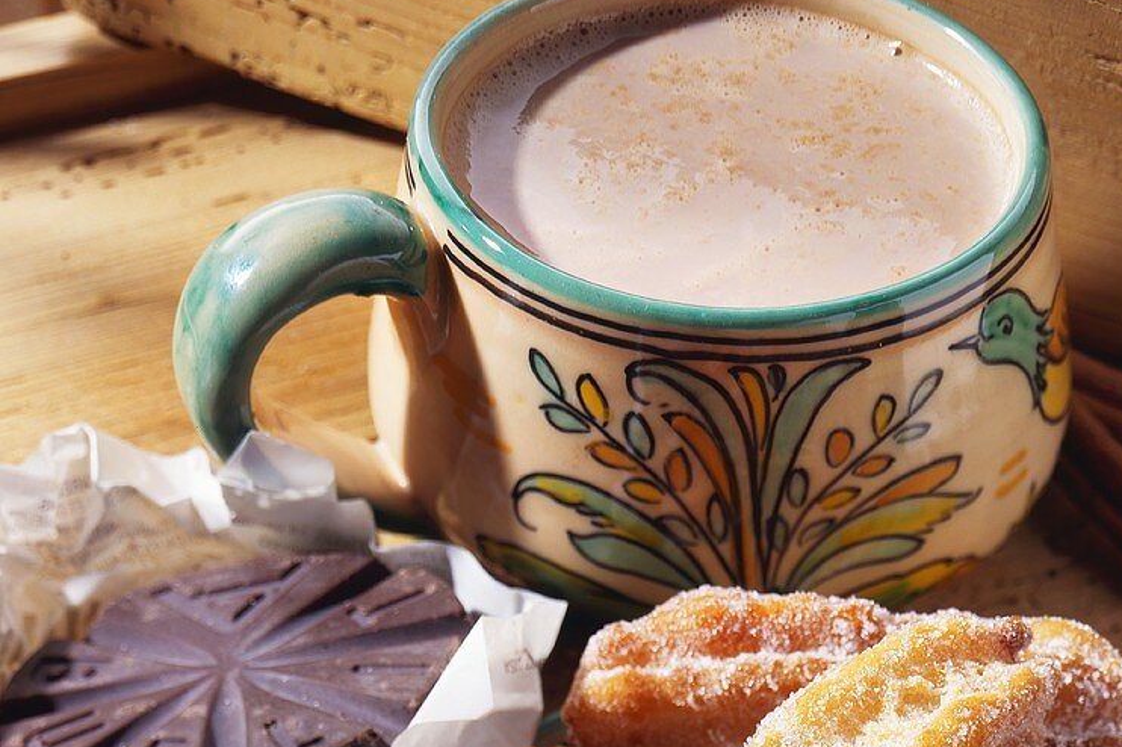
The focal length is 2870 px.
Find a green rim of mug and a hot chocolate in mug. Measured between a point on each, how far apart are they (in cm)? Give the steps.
Green rim of mug: at (699, 315), depth ~ 40.8 cm
Hot chocolate in mug: at (661, 377), depth ~ 41.6 cm
Gap in the image plane ~ 1.0 cm
Depth gap = 41.6 - 40.8 = 0.8 cm
Straight-line distance = sqrt(gap in the image plane**2 + depth gap**2) = sqrt(1.0**2 + 0.8**2) = 1.3 cm
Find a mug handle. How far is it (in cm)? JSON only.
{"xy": [274, 295], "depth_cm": 43.1}
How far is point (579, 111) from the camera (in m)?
0.447
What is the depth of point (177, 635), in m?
0.450
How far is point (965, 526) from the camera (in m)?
0.448
